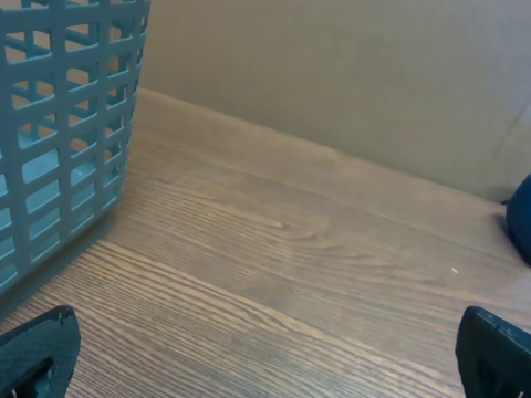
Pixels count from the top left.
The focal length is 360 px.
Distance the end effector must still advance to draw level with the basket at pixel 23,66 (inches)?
4.4

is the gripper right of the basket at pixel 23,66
yes

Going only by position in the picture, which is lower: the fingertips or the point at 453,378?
the point at 453,378

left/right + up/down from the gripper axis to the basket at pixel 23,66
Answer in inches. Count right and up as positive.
-4.5, 2.1

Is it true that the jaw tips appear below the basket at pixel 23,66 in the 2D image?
yes

